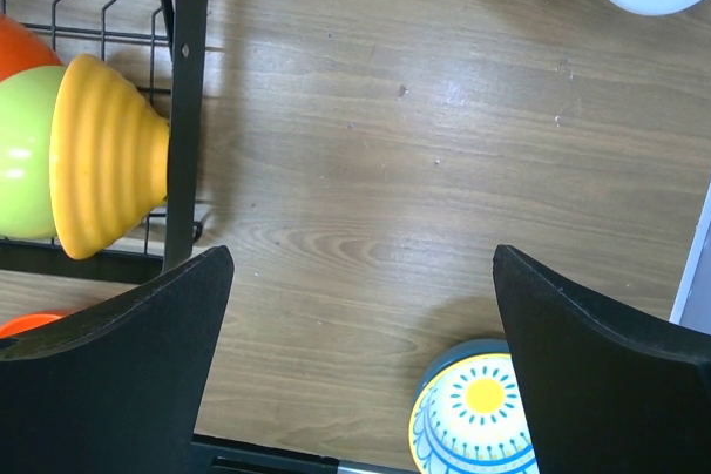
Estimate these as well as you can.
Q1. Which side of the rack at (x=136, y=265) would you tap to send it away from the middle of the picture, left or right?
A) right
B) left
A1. A)

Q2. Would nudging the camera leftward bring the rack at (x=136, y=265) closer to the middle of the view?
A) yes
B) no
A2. A)

